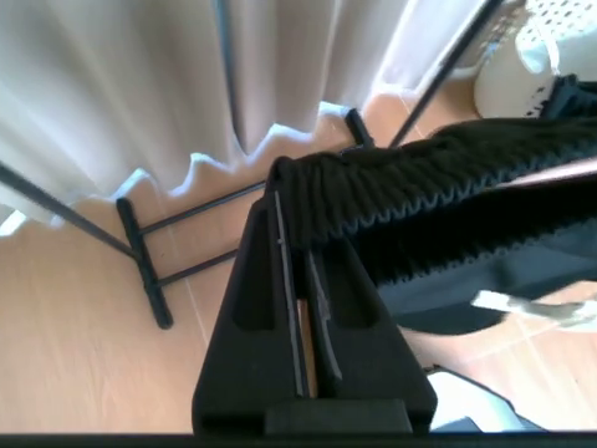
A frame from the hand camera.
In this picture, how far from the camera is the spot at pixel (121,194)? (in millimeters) I'd say 1184 millimeters.
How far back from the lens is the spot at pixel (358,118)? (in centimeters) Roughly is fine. I'd estimate 129 centimeters.
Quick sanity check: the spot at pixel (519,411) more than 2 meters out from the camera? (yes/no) No
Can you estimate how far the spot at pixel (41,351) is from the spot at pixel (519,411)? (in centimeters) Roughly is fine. It comes to 131 centimeters.
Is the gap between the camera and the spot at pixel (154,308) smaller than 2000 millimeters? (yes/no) Yes
